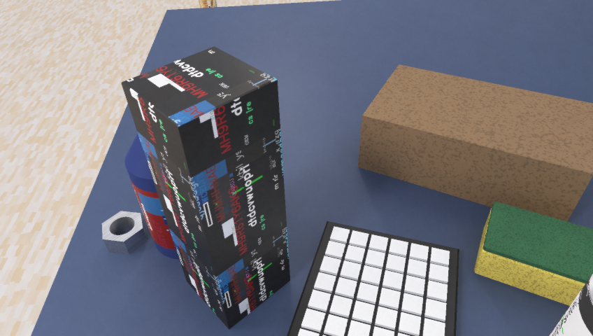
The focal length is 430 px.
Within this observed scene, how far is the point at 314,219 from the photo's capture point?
0.46 m

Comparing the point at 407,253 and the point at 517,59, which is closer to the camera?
the point at 407,253

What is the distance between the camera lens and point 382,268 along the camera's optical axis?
15.55 inches

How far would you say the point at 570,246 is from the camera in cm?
37.5

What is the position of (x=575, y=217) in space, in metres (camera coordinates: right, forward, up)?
(0.293, 0.454, -0.052)

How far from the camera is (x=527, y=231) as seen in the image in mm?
390

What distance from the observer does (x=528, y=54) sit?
735 millimetres

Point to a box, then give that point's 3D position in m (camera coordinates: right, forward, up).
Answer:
(217,175), at (-0.049, 0.270, -0.005)

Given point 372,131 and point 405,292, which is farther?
point 372,131

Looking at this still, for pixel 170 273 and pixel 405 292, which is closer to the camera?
pixel 405 292

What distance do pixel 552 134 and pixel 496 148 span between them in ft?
0.22

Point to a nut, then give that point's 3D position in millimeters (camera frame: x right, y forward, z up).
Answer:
[122, 226], at (-182, 452, -61)

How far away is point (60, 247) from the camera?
1.34 m

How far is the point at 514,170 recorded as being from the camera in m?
0.43

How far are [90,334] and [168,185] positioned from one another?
172 millimetres

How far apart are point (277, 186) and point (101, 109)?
1.86 metres

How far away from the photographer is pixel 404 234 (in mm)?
443

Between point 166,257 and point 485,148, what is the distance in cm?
33.5

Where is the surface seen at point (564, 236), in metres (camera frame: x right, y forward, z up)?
(0.239, 0.384, -0.061)
